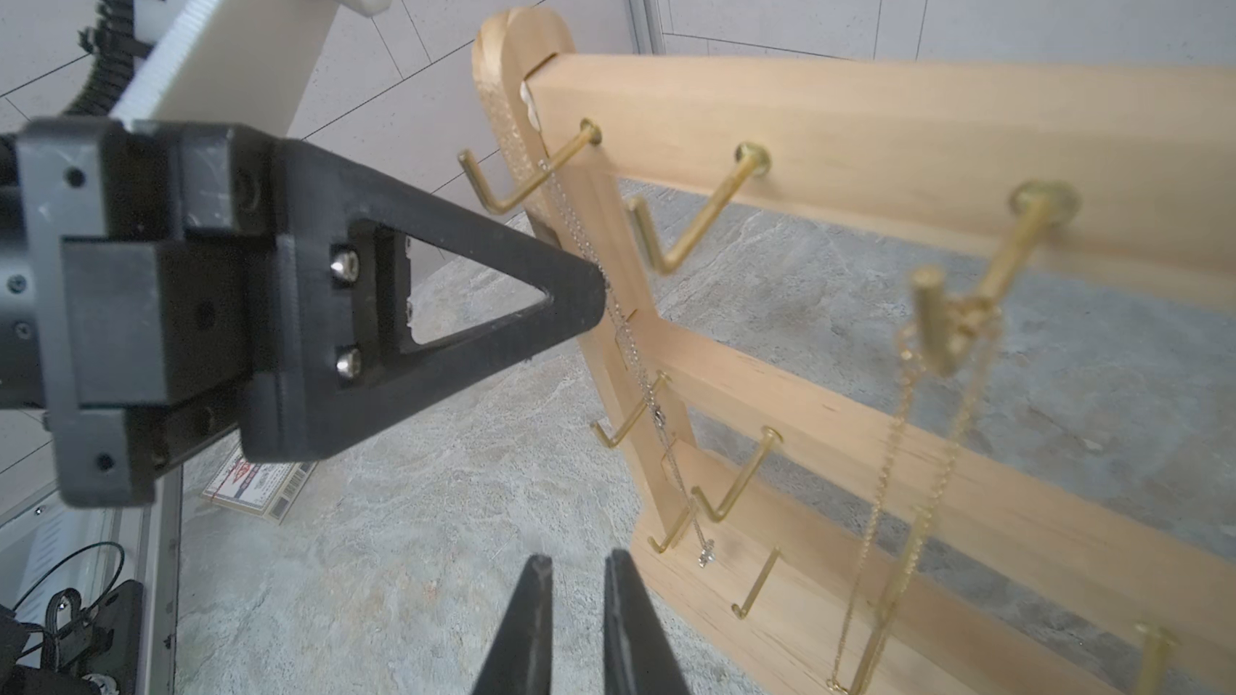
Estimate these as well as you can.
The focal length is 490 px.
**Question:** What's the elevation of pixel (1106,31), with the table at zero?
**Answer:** 112 millimeters

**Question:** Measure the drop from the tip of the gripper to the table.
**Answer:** 225 millimeters

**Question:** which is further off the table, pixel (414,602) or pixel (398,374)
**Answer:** Pixel (398,374)

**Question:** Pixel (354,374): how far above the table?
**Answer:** 252 millimeters

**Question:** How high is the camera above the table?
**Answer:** 322 millimeters

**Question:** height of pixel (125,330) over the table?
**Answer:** 286 millimeters

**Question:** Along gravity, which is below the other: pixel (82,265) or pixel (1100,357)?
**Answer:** Pixel (1100,357)

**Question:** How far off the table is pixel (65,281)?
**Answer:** 295 millimeters

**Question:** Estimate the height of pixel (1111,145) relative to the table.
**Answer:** 277 millimeters

